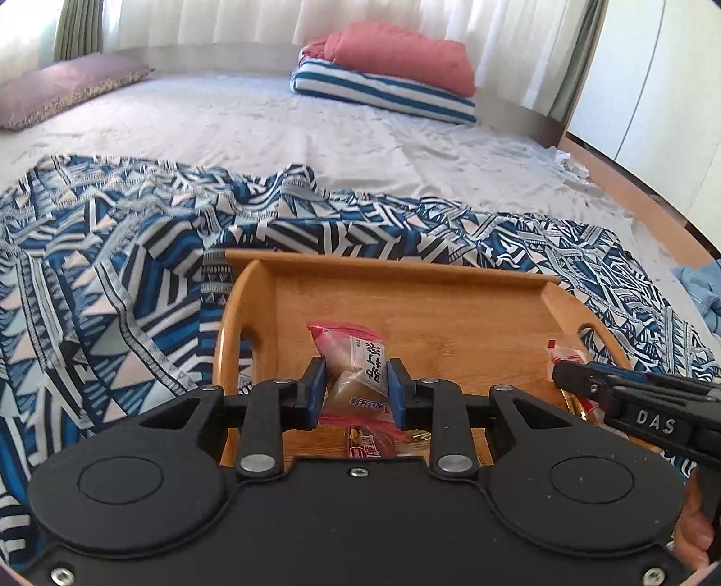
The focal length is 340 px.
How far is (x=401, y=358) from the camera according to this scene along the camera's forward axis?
0.803 ft

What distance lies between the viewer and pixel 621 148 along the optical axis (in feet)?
3.01

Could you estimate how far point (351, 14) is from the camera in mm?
1032

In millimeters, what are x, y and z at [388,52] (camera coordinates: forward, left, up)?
(909, -96, 755)

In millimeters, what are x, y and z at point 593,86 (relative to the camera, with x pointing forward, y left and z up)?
(1022, -1039, 874)

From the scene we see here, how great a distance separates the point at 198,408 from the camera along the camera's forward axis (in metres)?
0.08

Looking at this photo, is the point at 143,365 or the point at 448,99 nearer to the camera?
the point at 143,365

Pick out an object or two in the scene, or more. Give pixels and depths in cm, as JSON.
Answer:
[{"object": "pink-wrapped snack", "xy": [356, 356], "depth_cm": 14.7}]

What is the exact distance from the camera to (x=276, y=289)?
26.4 centimetres

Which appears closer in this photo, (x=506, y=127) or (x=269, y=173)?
(x=269, y=173)

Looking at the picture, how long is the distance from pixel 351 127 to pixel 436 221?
0.42 m

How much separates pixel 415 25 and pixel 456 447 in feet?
5.05

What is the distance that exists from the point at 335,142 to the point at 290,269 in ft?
1.39

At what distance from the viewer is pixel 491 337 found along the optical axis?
0.928 ft

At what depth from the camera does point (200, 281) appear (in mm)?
257

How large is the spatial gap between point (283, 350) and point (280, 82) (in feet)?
3.67

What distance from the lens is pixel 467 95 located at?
1.02 m
